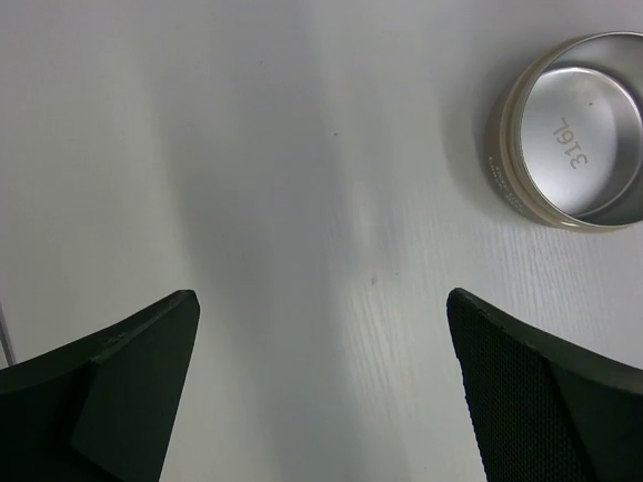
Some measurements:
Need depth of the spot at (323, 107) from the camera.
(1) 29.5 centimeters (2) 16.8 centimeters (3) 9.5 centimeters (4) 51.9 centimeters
1

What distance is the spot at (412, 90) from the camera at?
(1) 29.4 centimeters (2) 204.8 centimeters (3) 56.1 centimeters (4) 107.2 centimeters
1

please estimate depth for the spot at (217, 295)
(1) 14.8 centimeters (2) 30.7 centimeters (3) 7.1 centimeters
2

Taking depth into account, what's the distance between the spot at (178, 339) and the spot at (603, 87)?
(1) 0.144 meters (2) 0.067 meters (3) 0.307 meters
3

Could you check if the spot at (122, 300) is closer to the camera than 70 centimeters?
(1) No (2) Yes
2

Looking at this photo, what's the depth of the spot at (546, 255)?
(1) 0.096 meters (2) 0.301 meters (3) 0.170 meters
2

